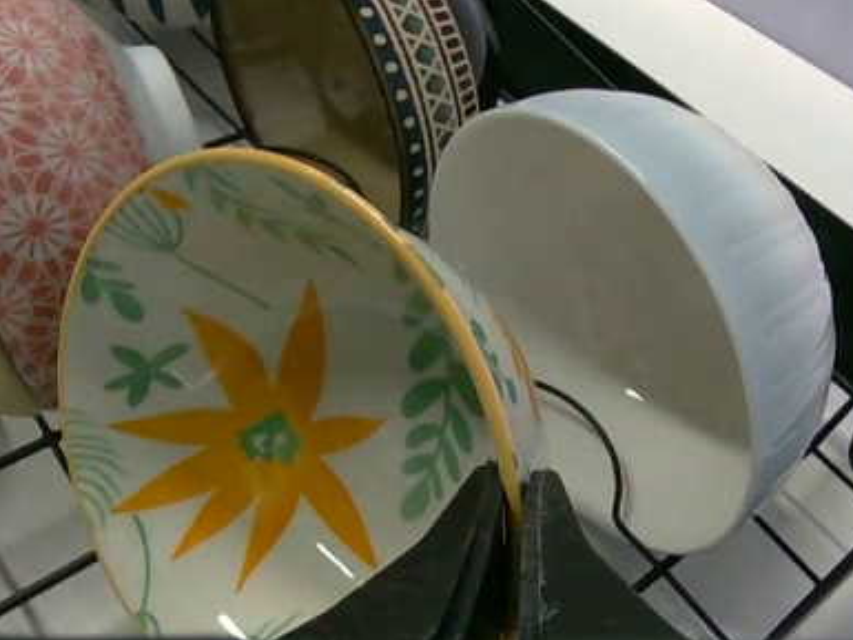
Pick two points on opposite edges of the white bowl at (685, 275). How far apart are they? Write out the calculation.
Physical size ≈ 9.8 cm
Opposite edges: (526, 99), (788, 473)
Apparent size = √((788 - 526)² + (473 - 99)²) = 457 px
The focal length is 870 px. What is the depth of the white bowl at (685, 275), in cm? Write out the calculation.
Distance = focal length · physical size / apparent size = 870 · 9.8 / 457 = 18.7 cm
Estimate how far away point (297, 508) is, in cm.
20.9
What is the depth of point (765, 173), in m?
0.189
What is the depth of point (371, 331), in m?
0.193
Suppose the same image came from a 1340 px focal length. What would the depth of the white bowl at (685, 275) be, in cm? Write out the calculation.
Distance = focal length · physical size / apparent size = 1340 · 9.8 / 457 = 28.7 cm
